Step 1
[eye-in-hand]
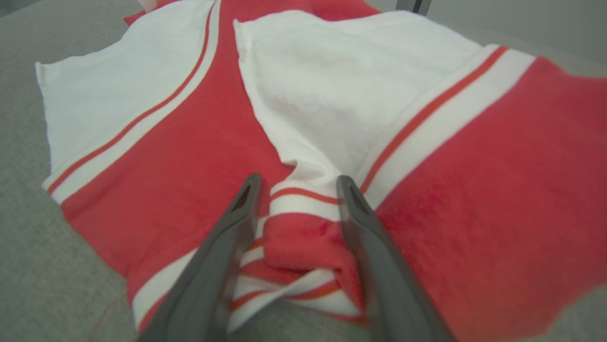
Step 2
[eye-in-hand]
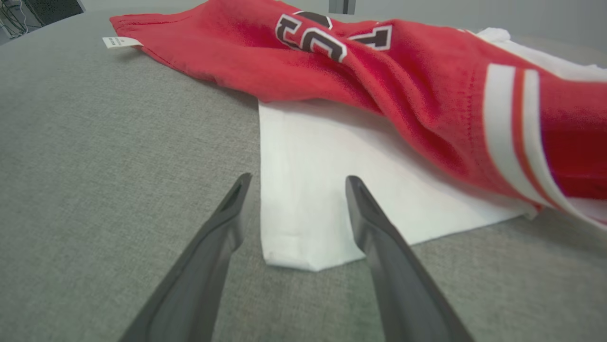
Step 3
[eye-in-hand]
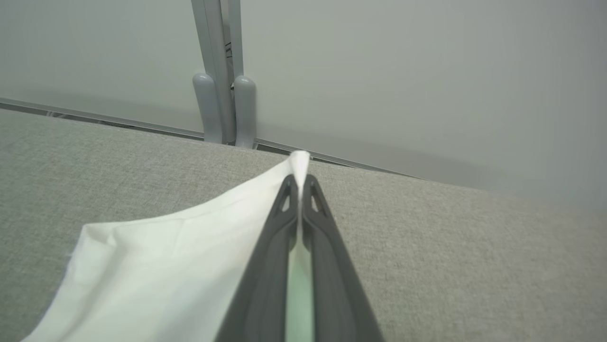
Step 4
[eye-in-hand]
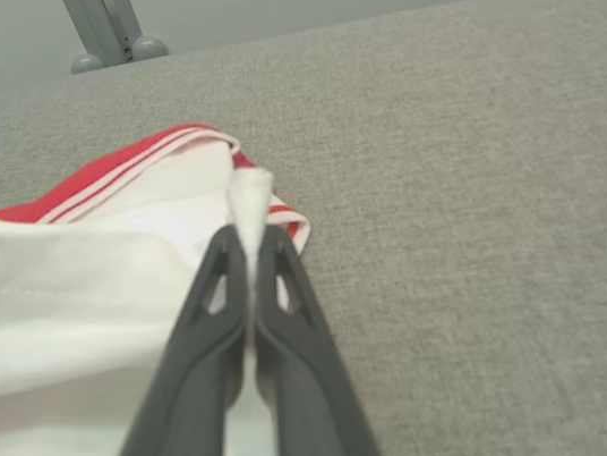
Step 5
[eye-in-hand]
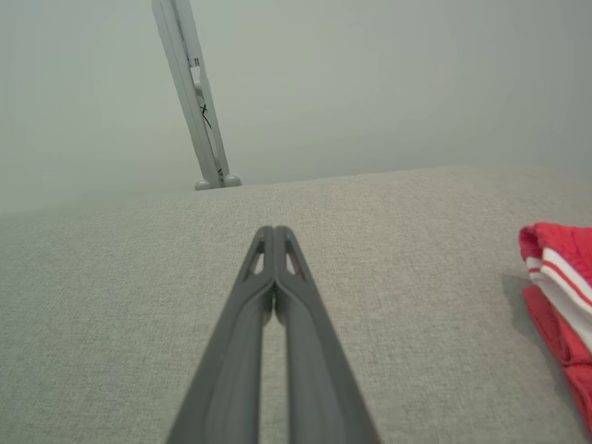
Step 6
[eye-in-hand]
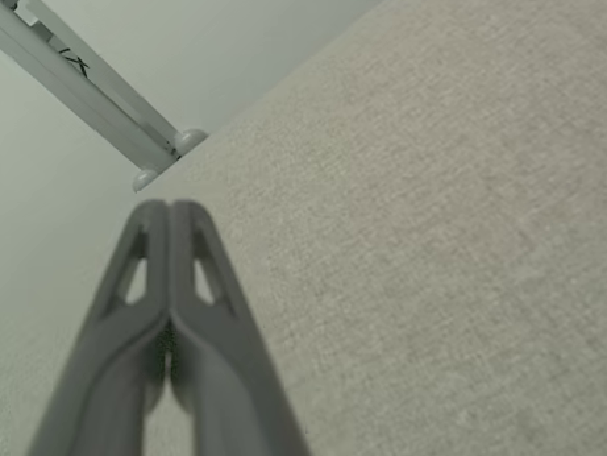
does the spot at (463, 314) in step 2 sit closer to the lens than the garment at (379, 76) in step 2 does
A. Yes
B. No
A

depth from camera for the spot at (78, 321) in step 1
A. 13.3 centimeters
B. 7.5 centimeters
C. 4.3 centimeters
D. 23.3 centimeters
B

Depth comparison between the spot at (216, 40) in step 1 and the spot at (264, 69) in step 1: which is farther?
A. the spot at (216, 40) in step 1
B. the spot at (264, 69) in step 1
A

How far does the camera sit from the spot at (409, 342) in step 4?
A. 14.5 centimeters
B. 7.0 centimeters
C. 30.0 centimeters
A

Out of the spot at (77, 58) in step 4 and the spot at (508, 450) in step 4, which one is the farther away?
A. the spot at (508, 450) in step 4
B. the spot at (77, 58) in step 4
B

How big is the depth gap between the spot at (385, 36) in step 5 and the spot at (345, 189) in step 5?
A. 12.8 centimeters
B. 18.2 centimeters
B

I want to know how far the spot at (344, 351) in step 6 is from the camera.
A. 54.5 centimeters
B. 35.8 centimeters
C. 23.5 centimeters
C

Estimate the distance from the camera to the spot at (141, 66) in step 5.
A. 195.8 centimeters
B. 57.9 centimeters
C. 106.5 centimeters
B

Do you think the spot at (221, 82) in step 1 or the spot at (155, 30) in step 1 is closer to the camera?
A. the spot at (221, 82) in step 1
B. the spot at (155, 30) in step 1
A

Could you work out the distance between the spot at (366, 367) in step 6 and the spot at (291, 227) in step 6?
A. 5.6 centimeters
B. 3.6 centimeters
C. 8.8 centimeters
C

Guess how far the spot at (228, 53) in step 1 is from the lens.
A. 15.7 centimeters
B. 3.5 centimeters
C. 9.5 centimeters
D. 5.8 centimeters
A

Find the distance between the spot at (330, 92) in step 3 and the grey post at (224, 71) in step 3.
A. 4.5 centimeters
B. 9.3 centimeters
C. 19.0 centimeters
C

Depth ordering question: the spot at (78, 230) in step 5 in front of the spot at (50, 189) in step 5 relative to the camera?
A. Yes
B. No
A

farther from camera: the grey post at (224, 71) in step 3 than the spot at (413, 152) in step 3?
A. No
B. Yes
A

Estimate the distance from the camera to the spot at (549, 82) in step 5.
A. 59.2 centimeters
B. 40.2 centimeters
A

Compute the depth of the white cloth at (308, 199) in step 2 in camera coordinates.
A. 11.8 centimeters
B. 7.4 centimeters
A

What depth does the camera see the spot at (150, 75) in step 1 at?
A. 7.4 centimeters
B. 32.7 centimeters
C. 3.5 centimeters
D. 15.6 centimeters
D

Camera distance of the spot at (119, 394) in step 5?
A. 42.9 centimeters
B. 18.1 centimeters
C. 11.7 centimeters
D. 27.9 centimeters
B

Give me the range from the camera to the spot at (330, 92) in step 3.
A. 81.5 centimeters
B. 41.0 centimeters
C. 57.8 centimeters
B

